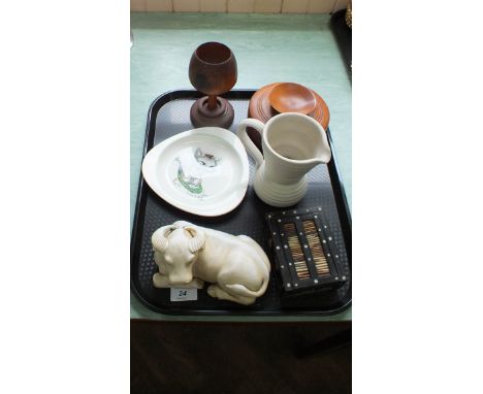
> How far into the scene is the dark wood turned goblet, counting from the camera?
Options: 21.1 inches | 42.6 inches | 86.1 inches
42.6 inches
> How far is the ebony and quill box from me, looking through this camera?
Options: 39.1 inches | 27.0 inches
39.1 inches
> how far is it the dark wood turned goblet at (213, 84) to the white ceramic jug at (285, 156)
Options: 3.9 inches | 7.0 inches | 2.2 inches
7.0 inches
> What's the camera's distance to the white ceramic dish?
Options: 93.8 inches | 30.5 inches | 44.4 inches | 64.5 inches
44.4 inches
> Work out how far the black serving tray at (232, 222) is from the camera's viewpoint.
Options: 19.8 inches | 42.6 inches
42.6 inches
